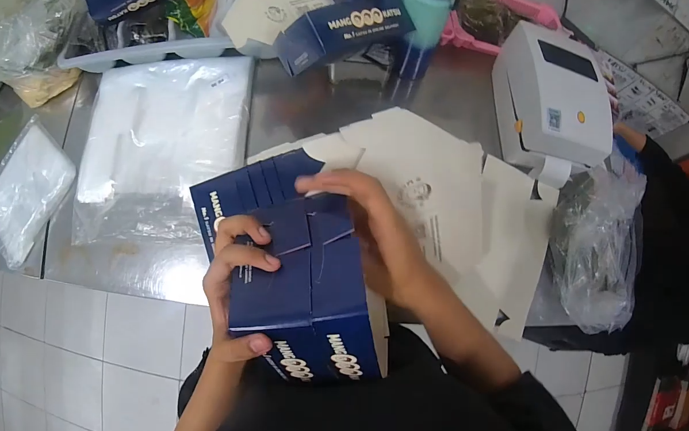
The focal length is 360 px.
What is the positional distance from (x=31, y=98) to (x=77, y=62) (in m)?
0.161

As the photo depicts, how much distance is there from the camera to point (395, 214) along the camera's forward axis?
272 millimetres

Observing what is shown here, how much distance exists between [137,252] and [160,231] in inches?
2.25

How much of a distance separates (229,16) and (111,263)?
1.513 feet

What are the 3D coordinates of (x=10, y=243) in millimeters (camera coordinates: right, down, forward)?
(-665, 44, 476)

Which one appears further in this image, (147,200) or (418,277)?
(147,200)

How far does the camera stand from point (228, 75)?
580mm

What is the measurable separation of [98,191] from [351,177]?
20.56 inches

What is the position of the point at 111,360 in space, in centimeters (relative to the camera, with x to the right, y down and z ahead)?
(-101.7, 65.4, 123.1)

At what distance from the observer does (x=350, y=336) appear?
0.234 meters

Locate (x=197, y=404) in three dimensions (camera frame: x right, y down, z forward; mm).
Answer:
(-142, 193, 300)

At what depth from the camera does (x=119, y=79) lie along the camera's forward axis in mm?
564

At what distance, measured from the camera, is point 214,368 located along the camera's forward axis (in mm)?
293

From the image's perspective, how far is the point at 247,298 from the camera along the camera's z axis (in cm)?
23.9

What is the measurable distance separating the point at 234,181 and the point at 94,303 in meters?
1.355

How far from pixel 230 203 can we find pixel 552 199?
57.5cm

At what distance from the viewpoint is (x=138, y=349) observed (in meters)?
1.242

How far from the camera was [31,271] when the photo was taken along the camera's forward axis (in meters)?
0.498

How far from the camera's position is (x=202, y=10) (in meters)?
0.547
